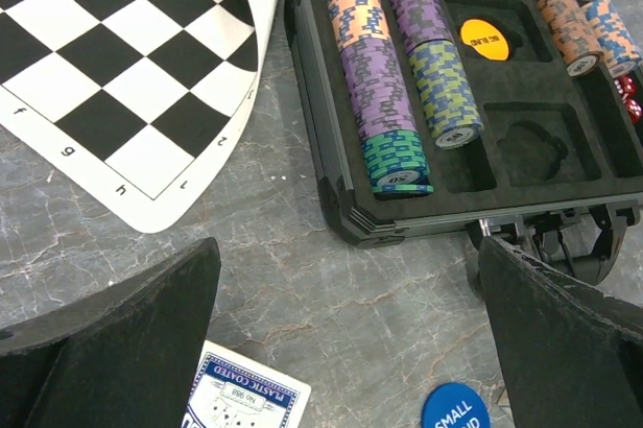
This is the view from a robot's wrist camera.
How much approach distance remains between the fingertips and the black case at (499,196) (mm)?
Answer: 108 millimetres
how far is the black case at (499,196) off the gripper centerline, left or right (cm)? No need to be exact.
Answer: right: 10 centimetres
